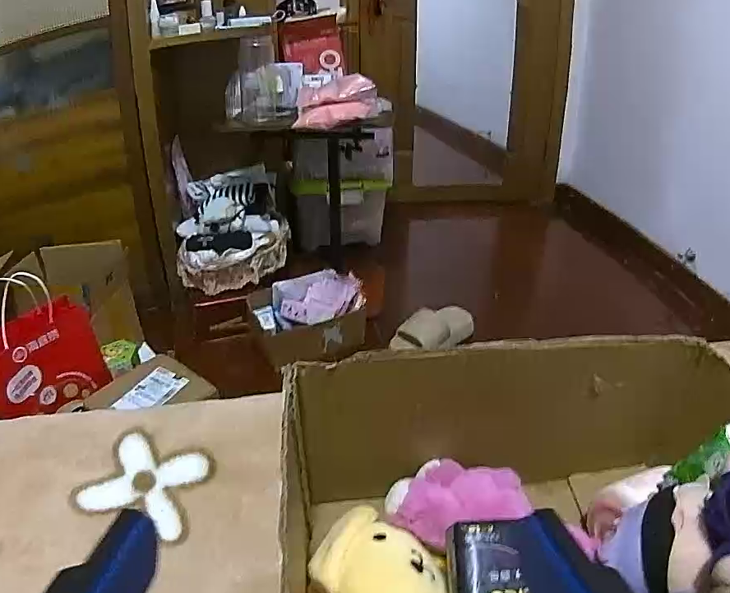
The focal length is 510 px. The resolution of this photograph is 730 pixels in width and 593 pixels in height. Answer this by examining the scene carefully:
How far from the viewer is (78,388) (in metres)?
0.80

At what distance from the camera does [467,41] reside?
5.703 feet

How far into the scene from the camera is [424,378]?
242 mm

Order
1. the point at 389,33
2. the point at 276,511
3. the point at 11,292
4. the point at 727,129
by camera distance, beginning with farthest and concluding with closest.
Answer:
1. the point at 389,33
2. the point at 727,129
3. the point at 11,292
4. the point at 276,511

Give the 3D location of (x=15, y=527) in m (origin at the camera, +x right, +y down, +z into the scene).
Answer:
(-0.231, 0.143, 0.249)

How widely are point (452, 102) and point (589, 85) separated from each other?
580 millimetres

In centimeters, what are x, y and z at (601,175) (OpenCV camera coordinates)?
(93.7, -51.0, 183.8)

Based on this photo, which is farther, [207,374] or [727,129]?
[727,129]

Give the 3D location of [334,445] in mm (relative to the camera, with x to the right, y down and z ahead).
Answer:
(-15, 77, 256)

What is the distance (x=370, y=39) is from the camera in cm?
160.8

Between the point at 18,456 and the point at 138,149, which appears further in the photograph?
the point at 138,149

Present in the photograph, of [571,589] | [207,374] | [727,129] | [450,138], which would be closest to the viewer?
[571,589]

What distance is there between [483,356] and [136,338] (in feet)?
3.43

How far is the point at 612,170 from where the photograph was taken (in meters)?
1.77

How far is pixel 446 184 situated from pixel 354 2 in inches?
32.09

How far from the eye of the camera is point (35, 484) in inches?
11.05

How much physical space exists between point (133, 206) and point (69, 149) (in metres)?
0.23

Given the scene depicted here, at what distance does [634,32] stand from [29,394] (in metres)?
2.06

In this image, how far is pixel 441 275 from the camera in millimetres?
1510

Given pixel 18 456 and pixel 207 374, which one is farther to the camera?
pixel 207 374

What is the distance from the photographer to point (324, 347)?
109.5 cm

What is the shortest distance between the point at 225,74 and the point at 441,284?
83.7cm

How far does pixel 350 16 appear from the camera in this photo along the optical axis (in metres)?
1.54
